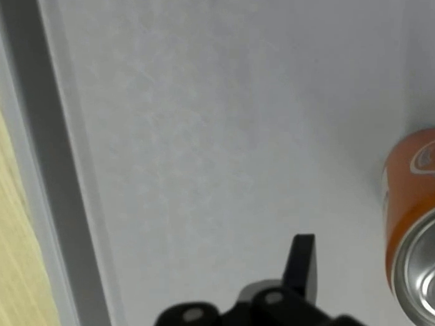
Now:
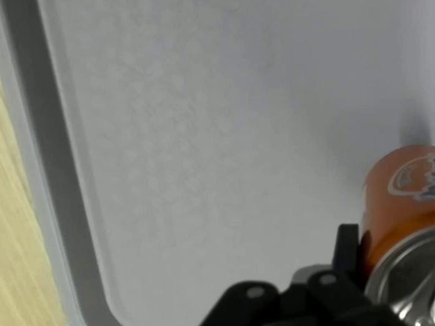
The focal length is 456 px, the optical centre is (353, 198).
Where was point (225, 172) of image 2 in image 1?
[241, 188]
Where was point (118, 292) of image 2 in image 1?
[123, 314]
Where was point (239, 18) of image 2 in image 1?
[260, 22]
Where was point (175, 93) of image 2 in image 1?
[188, 104]
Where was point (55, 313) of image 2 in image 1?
out of view
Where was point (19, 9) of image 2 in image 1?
[17, 9]
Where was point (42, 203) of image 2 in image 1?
[42, 221]
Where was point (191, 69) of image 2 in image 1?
[206, 77]
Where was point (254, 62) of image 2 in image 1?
[275, 70]
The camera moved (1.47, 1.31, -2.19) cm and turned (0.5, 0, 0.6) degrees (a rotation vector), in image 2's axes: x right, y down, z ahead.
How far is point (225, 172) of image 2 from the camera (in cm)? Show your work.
In image 1: (241, 188)
Lens distortion: small
Corrected for the turn = (241, 188) rotated by (-0.5, 0, -0.6) degrees = (241, 193)
Shift in y = 193 - 172 = 21 px
Pixels from centre = 193 - 198 = -5 px
Depth = (focal length * move down - pixels from centre * move ahead) / shift = (456 * 1.31 - (-5) * (-2.19)) / 21 = (597.36 - 10.95) / 21 = 586.41 / 21 = 27.9 cm
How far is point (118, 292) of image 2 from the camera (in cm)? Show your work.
In image 1: (123, 314)
Lens distortion: small
Corrected for the turn = (123, 314) rotated by (-0.5, 0, -0.6) degrees = (124, 321)
Shift in y = 321 - 292 = 29 px
Pixels from centre = 321 - 198 = 123 px
Depth = (focal length * move down - pixels from centre * move ahead) / shift = (456 * 1.31 - 123 * (-2.19)) / 29 = (597.36 - (-269.37)) / 29 = 866.73 / 29 = 29.9 cm
